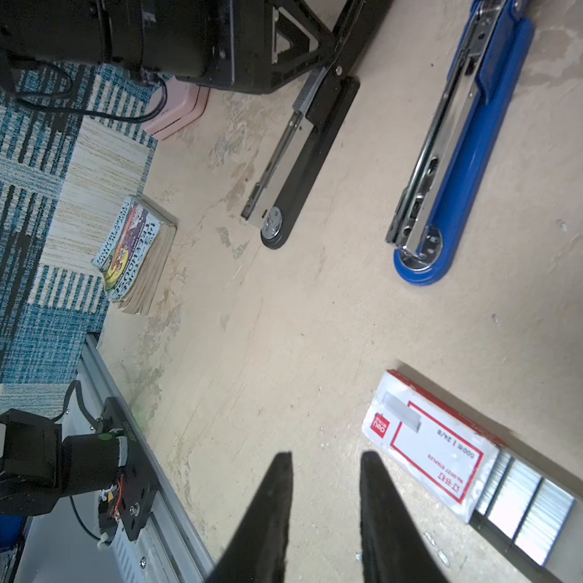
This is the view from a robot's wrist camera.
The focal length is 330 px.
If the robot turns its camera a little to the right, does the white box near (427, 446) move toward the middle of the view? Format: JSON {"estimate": "yes"}
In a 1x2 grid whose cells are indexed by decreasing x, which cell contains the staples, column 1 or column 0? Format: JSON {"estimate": "column 0"}
